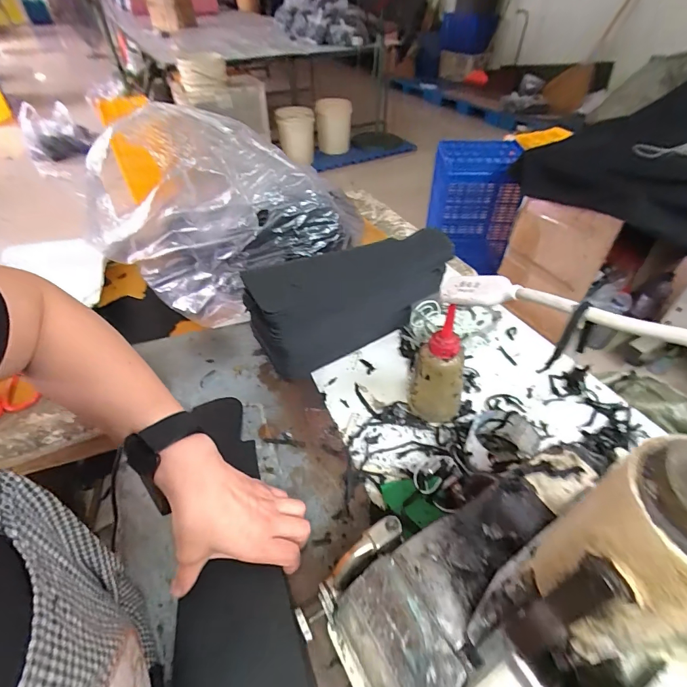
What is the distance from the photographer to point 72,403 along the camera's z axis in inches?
12.21

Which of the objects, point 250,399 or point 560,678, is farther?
point 250,399

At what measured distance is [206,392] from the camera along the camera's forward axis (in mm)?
516

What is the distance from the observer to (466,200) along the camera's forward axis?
1.818 m

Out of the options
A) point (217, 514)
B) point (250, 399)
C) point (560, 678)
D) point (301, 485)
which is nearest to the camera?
point (560, 678)

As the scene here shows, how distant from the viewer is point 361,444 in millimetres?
464

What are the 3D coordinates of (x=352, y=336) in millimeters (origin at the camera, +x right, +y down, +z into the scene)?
(14, -11, 589)

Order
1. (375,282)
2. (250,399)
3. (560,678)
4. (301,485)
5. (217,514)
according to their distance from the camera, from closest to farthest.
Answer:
(560,678), (217,514), (301,485), (250,399), (375,282)

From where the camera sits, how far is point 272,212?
0.534 meters

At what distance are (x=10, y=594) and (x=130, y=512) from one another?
278mm

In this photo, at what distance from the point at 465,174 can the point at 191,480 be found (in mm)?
1807

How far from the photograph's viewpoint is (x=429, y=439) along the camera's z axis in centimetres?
46.8

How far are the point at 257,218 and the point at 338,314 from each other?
179mm

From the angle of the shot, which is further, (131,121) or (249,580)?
(131,121)

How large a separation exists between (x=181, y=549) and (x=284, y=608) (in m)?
0.099

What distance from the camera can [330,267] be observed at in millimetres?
546

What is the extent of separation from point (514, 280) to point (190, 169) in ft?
4.976

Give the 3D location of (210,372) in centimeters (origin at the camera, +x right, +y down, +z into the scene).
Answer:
(-18.9, 4.0, 54.1)

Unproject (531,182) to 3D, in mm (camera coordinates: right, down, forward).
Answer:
(738, -630, 1494)

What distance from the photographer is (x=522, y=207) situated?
153.7 cm

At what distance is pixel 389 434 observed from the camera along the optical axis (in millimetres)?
474

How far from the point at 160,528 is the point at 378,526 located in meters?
0.256

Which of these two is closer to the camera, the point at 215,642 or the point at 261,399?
the point at 215,642
